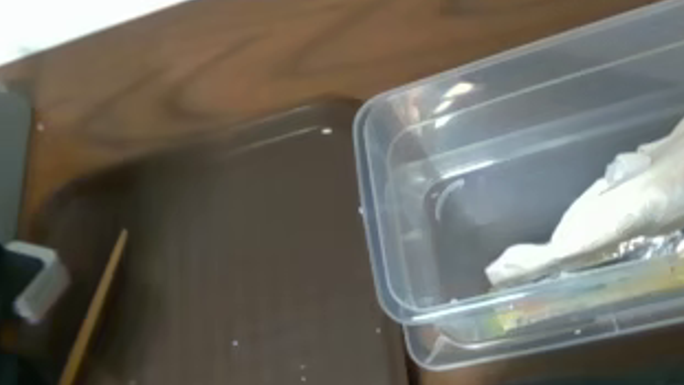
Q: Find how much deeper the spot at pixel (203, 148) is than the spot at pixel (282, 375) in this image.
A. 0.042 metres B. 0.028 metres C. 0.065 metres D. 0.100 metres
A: D
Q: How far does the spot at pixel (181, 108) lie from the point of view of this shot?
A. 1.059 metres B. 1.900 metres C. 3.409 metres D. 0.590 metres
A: D
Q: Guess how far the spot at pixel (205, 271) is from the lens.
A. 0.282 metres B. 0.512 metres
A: B
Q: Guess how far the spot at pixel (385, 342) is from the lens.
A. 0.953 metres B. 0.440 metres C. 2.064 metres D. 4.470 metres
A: B
